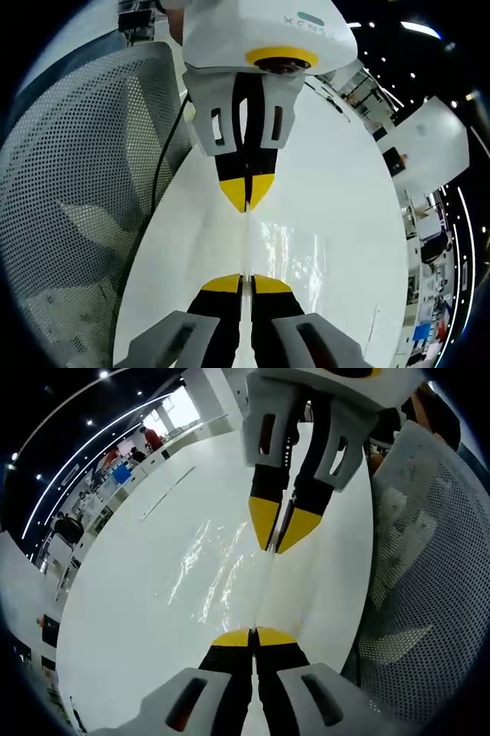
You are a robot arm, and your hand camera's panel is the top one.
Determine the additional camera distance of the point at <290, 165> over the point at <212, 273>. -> 5.5 inches
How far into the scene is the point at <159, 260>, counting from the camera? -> 5.9 inches
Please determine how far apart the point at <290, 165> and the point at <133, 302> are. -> 13.4 inches
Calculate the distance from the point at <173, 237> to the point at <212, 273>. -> 2.4 inches
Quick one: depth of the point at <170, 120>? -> 7.2 inches
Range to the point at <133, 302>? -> 4.5 inches
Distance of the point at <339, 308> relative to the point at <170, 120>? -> 17.1 inches
